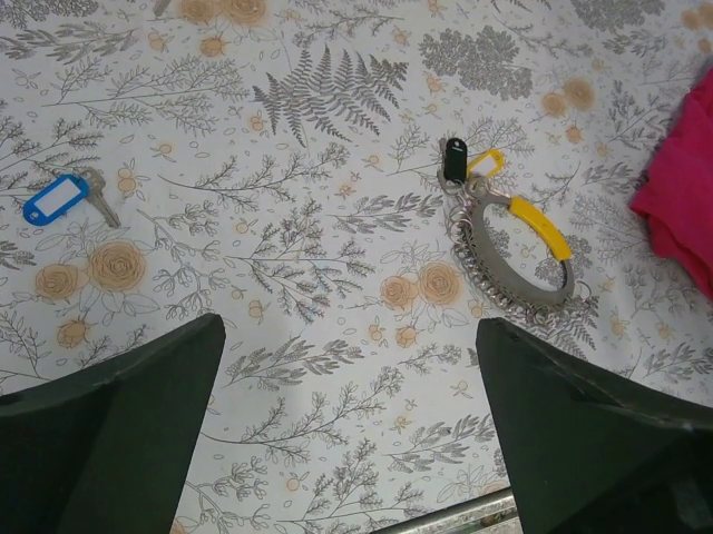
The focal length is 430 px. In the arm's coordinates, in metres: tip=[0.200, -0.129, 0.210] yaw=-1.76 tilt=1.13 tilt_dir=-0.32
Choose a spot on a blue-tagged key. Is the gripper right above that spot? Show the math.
Blue-tagged key: at (68, 189)
Where the gripper would land: (284, 354)
Error right in the picture ≈ -0.166 m
Error up in the picture ≈ 0.119 m
Picture right, in the arm's axes = (cos(yaw), sin(yaw)) = (cos(-1.76), sin(-1.76)) = (-0.188, -0.982)
Picture up, in the arm's axes = (-sin(yaw), cos(yaw)) = (0.982, -0.188)
Move = error right × picture right + error up × picture up = -0.166 × (-0.188, -0.982) + 0.119 × (0.982, -0.188) = (0.148, 0.141) m
Target = tip + move = (0.200, -0.129) + (0.148, 0.141) = (0.348, 0.012) m
Distance to move = √(0.148² + 0.141²) = 0.204 m
Lined up (within 0.02 m)? 0.204 ≥ 0.02, so no
